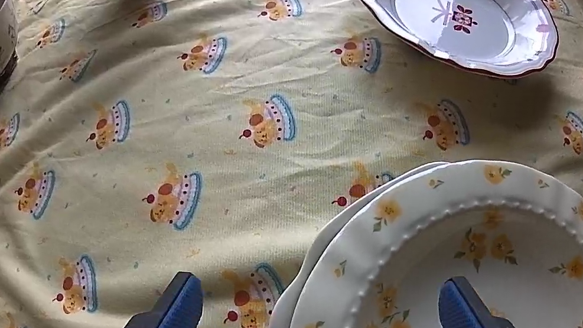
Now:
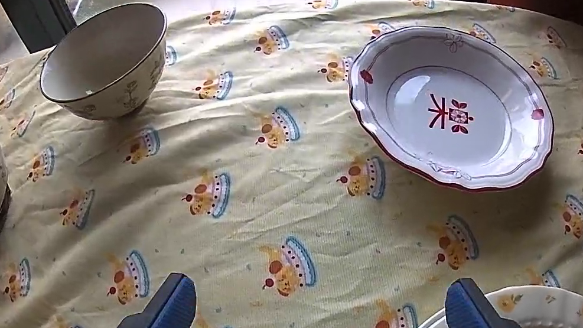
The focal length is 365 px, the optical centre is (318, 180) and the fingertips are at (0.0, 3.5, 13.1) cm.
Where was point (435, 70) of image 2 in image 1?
out of view
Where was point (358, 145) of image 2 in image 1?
[357, 26]
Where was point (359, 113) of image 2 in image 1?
out of view
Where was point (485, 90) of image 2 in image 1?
[493, 4]
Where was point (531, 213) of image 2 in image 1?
[529, 117]
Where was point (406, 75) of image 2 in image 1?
out of view
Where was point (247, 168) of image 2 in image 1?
[245, 34]
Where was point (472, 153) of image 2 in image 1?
[472, 50]
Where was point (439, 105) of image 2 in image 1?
[444, 6]
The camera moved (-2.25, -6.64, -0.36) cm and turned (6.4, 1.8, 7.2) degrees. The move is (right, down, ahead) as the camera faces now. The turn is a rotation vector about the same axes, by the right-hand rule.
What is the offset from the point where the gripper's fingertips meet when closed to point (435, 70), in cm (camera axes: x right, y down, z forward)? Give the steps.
Match in image 1: out of view, so can't triangulate
Depth by eye ~ 32.3 cm
Right of the camera ~ 11.1 cm
Down from the camera ~ -10.4 cm
From the fingertips = (right, down, depth) - fingertips = (11.1, -10.4, 32.3) - (0.0, 3.5, 13.1) = (11.1, -13.9, 19.2) cm
Would the fingertips close on that exact spot? no
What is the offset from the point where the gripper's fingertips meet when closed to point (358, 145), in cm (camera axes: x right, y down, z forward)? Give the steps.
Match in image 1: (357, 26)
Lens distortion: too large to triangulate
Depth by eye ~ 28.8 cm
Right of the camera = (x - centre x) * depth / focal length = (358 - 318) * 28.8 / 365 = 3.2 cm
Down from the camera = (y - centre y) * depth / focal length = (145 - 180) * 28.8 / 365 = -2.8 cm
From the fingertips = (right, down, depth) - fingertips = (3.2, -2.8, 28.8) - (0.0, 3.5, 13.1) = (3.2, -6.3, 15.7) cm
Would the fingertips close on that exact spot? no
